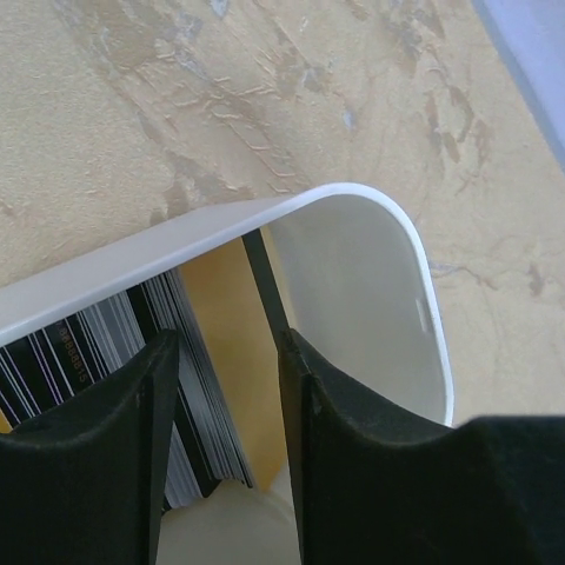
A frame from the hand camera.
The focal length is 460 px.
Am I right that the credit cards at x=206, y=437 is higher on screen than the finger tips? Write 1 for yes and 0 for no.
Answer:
0.
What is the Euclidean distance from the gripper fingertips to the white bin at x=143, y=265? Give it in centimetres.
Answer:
I estimate 5.7 cm.
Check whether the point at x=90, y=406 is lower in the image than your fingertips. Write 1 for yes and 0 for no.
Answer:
1.
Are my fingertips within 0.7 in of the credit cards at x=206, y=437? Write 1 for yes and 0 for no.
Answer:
0
